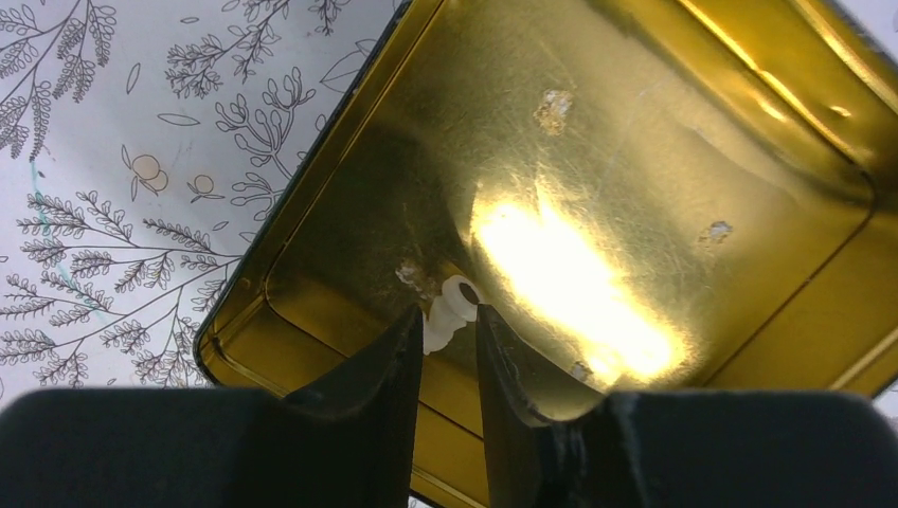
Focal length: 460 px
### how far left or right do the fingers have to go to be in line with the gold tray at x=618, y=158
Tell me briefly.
Probably 2.3 inches to the right.

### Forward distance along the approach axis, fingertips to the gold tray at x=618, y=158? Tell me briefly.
1.9 inches or so.

